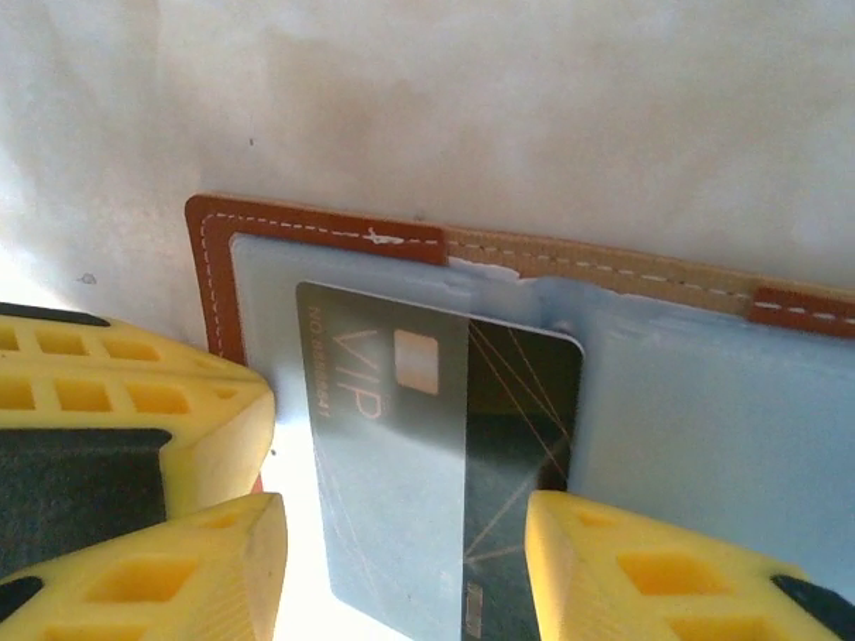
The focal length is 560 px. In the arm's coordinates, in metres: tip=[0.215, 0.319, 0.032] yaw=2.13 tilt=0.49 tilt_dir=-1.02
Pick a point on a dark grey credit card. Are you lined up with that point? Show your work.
Dark grey credit card: pixel (418, 442)
Spot straight below the gripper: (437, 473)
Error right in the image ≈ -0.005 m
Error up in the image ≈ 0.005 m
Image right, in the arm's axes = (cos(yaw), sin(yaw)) = (cos(2.13), sin(2.13)) = (-0.531, 0.848)
Image up, in the arm's axes = (-sin(yaw), cos(yaw)) = (-0.848, -0.531)
Move = error right × image right + error up × image up = -0.005 × (-0.531, 0.848) + 0.005 × (-0.848, -0.531) = (-0.002, -0.007) m
New position = tip + move = (0.215, 0.319) + (-0.002, -0.007) = (0.213, 0.312) m
Length of the move = √((-0.002)² + (-0.007)²) = 0.007 m
Lined up (within 0.02 m)? 0.007 < 0.02, so yes
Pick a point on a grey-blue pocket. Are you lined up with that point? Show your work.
Grey-blue pocket: pixel (686, 414)
Spot straight below the gripper: (437, 473)
Error right in the image ≈ 0.037 m
Error up in the image ≈ 0.025 m
Image right, in the arm's axes = (cos(yaw), sin(yaw)) = (cos(2.13), sin(2.13)) = (-0.531, 0.848)
Image up, in the arm's axes = (-sin(yaw), cos(yaw)) = (-0.848, -0.531)
Move = error right × image right + error up × image up = 0.037 × (-0.531, 0.848) + 0.025 × (-0.848, -0.531) = (-0.041, 0.018) m
New position = tip + move = (0.215, 0.319) + (-0.041, 0.018) = (0.174, 0.337) m
Length of the move = √((-0.041)² + 0.018²) = 0.045 m
Lined up (within 0.02 m)? 0.045 ≥ 0.02, so no
